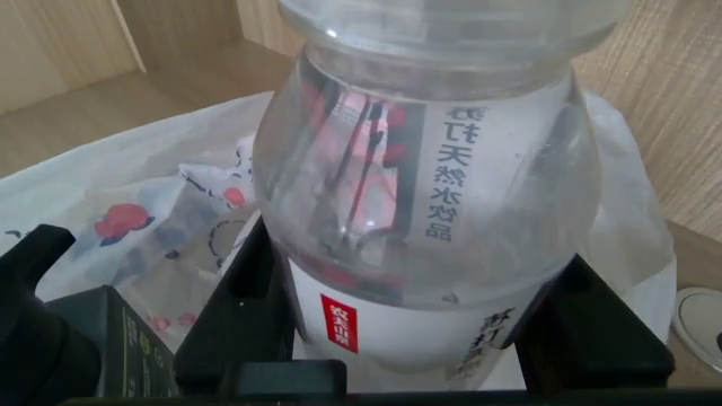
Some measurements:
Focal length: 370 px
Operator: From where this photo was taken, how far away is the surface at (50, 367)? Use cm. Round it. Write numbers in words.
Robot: Nine centimetres.
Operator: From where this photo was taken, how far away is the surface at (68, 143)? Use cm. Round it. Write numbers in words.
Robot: Thirty centimetres.
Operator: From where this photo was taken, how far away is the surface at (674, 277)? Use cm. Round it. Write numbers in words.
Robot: Twenty-one centimetres.
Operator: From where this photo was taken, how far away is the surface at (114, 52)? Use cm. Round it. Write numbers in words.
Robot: Forty centimetres.
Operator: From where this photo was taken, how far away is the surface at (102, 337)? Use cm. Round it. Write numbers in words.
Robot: Eleven centimetres.
